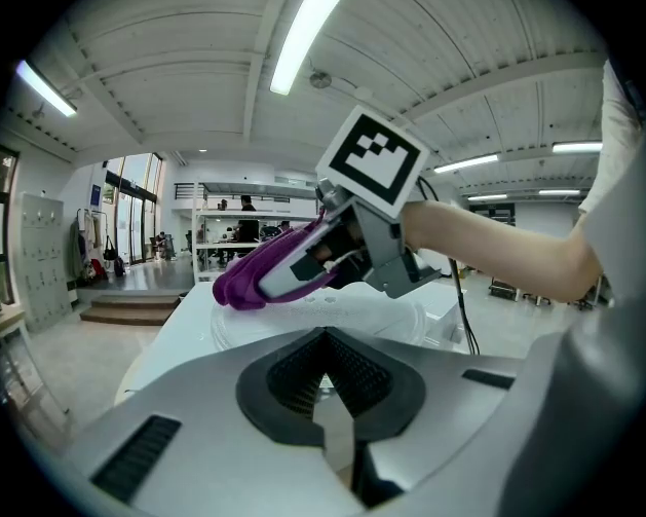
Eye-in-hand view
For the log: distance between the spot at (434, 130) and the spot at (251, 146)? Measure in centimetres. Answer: Roughly 305.1cm.
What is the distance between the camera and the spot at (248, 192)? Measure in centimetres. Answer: The camera is 226.2cm from the spot at (248, 192).
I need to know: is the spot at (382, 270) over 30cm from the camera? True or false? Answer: false
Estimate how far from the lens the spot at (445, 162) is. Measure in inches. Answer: Around 101.2in.
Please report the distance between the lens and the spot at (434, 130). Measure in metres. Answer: Approximately 1.690m.
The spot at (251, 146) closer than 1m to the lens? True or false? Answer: false
